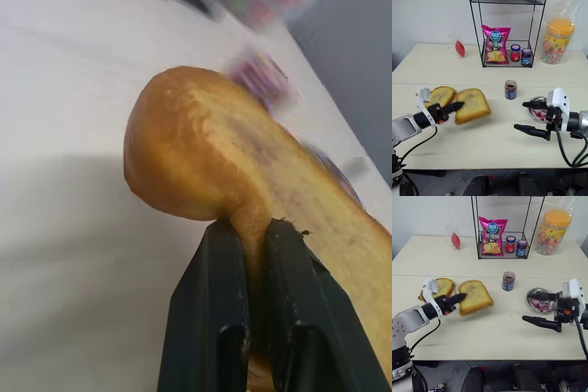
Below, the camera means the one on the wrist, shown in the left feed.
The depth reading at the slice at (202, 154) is 0.087 m.
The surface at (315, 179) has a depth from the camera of 0.133 m.
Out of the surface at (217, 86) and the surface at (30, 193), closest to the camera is the surface at (217, 86).
